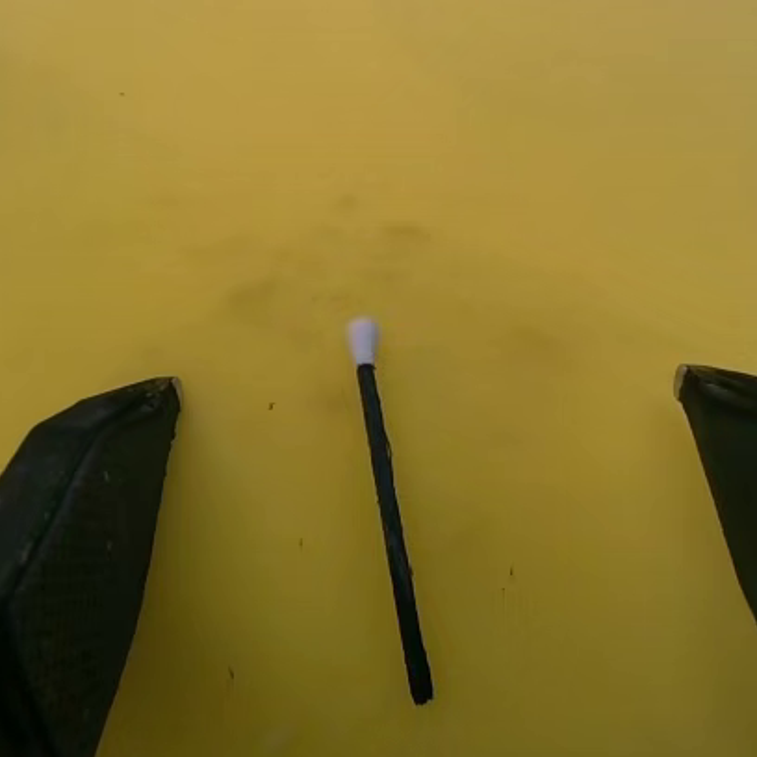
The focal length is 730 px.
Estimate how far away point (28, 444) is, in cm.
7.4
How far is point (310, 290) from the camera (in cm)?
11.8
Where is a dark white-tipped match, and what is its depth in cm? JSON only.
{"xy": [388, 509], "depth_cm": 10.0}
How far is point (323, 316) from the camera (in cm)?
11.6
